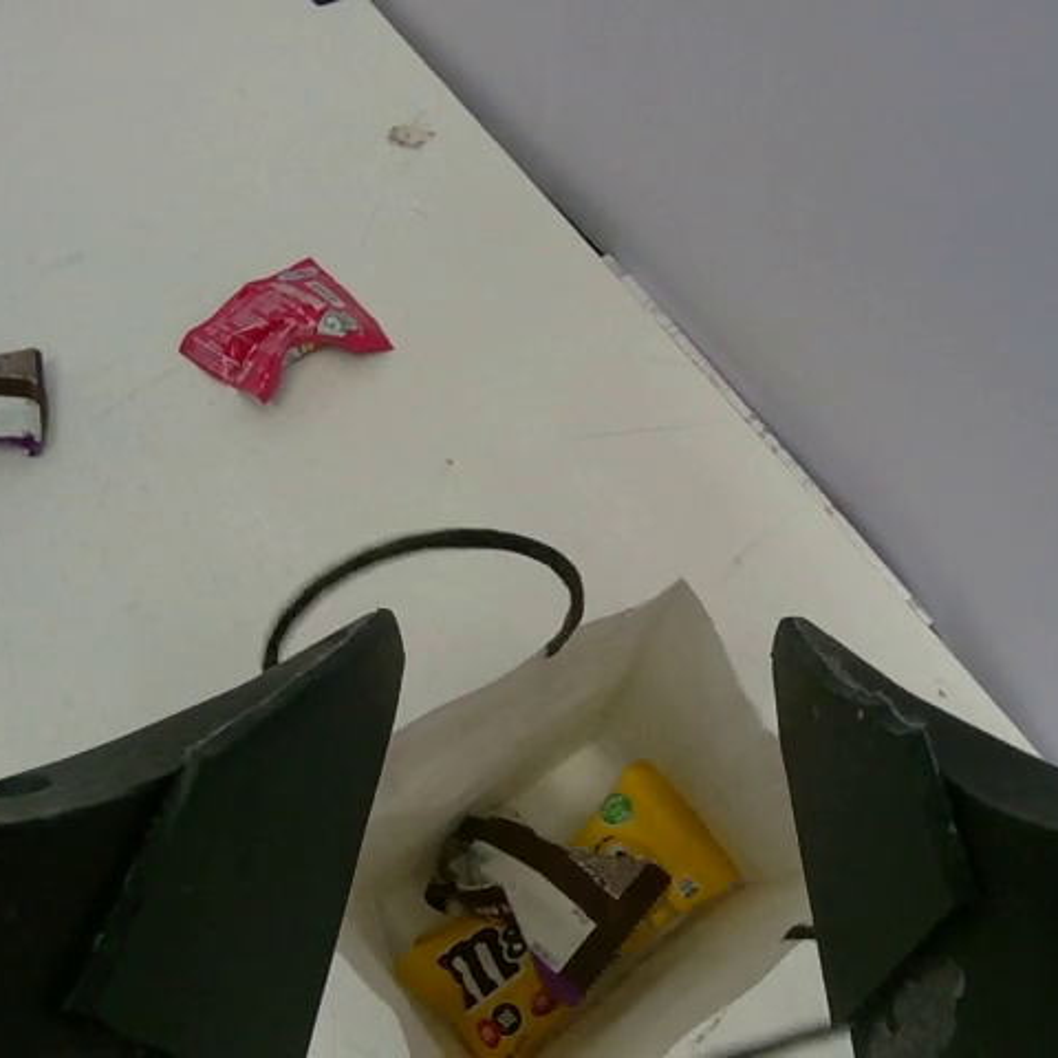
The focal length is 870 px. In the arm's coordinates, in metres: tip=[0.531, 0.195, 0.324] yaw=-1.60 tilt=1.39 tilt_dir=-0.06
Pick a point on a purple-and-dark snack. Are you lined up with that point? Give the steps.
Purple-and-dark snack: at (556, 882)
Spot straight below the gripper: (518, 860)
Error right in the image ~ 0.015 m
Error up in the image ~ -0.010 m
Image right, in the arm's axes = (cos(yaw), sin(yaw)) = (cos(-1.60), sin(-1.60)) = (-0.029, -1.000)
Image up, in the arm's axes = (-sin(yaw), cos(yaw)) = (1.000, -0.029)
Move = error right * image right + error up * image up = 0.015 * (-0.029, -1.000) + (-0.010) * (1.000, -0.029) = (-0.010, -0.015) m
Target = tip + move = (0.531, 0.195) + (-0.010, -0.015) = (0.521, 0.180) m
Distance to move = sqrt((-0.010)**2 + (-0.015)**2) = 0.018 m
Lined up (within 0.02 m)? 0.018 < 0.02, so yes
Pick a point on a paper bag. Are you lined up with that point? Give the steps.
Paper bag: at (666, 662)
Spot straight below the gripper: (518, 860)
Error right in the image ~ 0.038 m
Error up in the image ~ 0.042 m
Image right, in the arm's axes = (cos(yaw), sin(yaw)) = (cos(-1.60), sin(-1.60)) = (-0.029, -1.000)
Image up, in the arm's axes = (-sin(yaw), cos(yaw)) = (1.000, -0.029)
Move = error right * image right + error up * image up = 0.038 * (-0.029, -1.000) + 0.042 * (1.000, -0.029) = (0.041, -0.039) m
Target = tip + move = (0.531, 0.195) + (0.041, -0.039) = (0.572, 0.156) m
Distance to move = sqrt(0.041**2 + (-0.039)**2) = 0.057 m
Lined up (within 0.02 m)? 0.057 >= 0.02, so no
